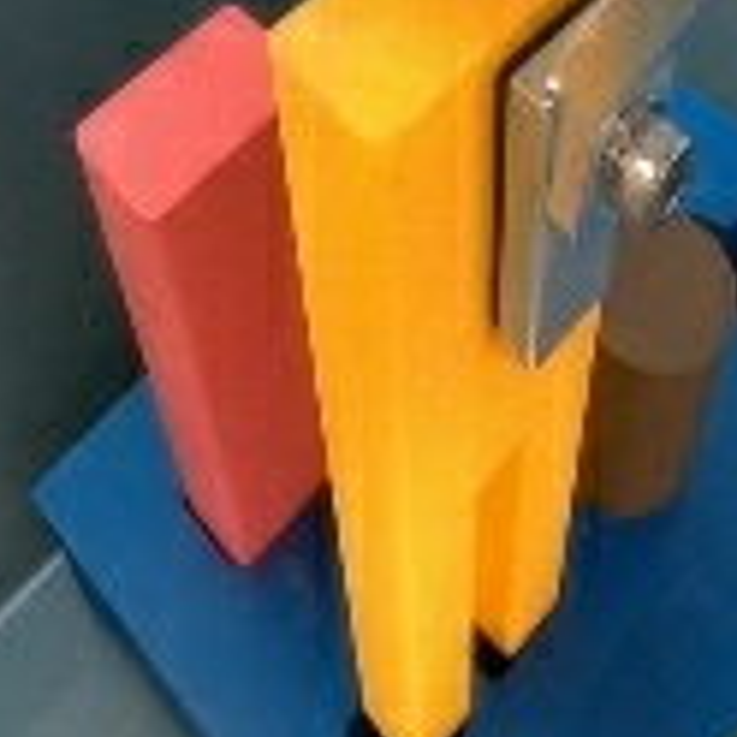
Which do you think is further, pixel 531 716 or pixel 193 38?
pixel 531 716

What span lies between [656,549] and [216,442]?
0.118m

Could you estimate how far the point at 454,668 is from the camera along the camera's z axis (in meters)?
0.207

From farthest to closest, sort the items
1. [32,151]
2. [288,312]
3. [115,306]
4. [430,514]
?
[115,306] > [32,151] > [288,312] > [430,514]

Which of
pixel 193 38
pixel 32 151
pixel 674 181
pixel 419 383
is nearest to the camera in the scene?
pixel 674 181

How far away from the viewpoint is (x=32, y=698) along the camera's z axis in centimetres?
28.6

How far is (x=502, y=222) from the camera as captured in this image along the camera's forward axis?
132mm

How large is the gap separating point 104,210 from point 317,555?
96 mm

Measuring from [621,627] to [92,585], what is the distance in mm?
143

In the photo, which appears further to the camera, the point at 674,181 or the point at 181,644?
the point at 181,644

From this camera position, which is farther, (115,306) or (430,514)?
(115,306)

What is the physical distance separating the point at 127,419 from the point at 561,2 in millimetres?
186

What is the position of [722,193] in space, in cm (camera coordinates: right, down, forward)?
(11.7, -4.3, 29.9)

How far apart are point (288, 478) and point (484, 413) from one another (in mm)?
92

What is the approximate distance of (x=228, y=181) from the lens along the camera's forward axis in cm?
17.7

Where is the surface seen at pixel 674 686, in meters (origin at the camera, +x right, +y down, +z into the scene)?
(0.077, 0.060, 0.225)

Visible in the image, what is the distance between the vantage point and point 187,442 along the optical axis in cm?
22.3

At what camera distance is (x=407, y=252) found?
4.84 inches

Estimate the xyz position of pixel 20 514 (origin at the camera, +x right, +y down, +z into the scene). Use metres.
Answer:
(-0.108, 0.034, 0.297)

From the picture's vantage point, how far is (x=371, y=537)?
0.563ft

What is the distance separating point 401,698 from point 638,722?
6.3cm

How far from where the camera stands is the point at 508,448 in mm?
175

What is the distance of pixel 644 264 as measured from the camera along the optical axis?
0.222m
